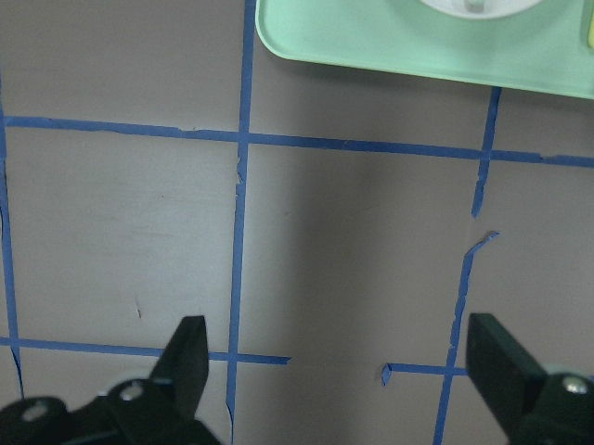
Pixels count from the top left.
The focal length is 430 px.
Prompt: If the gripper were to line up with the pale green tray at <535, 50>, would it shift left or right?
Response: right

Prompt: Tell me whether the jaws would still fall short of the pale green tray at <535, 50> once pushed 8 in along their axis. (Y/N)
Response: Y

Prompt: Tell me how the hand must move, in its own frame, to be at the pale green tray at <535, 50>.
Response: right 7.7 in, up 5.6 in and forward 11.0 in

